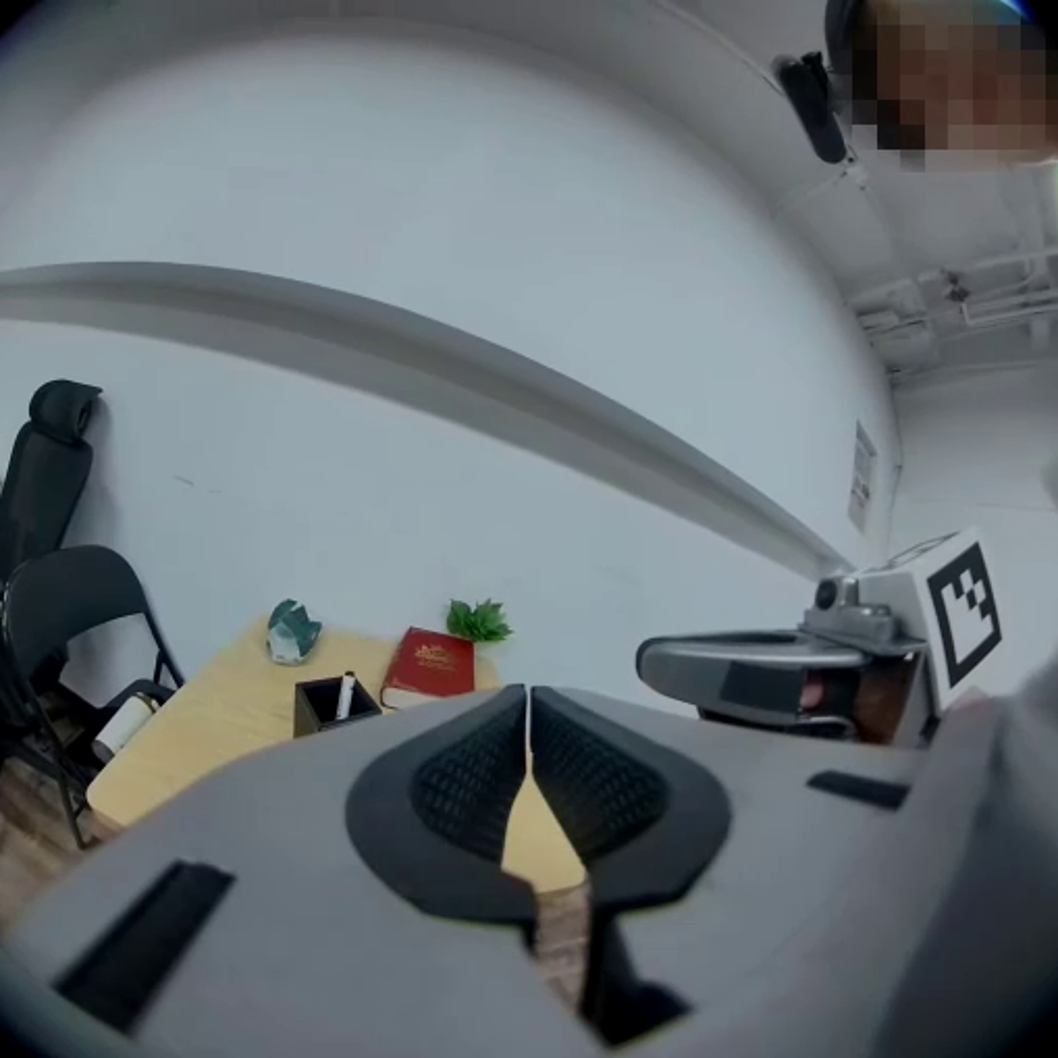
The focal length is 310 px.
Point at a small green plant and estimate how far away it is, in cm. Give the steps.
Location: (479, 622)
Edge pixels: (447, 621), (506, 621)
Apparent span = 506 - 447 = 59 px
True span ≈ 15.7 cm
Distance = focal length × true span / apparent span = 310 × 15.7 / 59 = 82.5 cm
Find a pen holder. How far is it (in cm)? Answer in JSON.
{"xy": [316, 697], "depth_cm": 35.6}
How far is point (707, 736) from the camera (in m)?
0.063
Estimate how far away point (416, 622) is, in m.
0.789
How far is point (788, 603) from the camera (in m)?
1.356
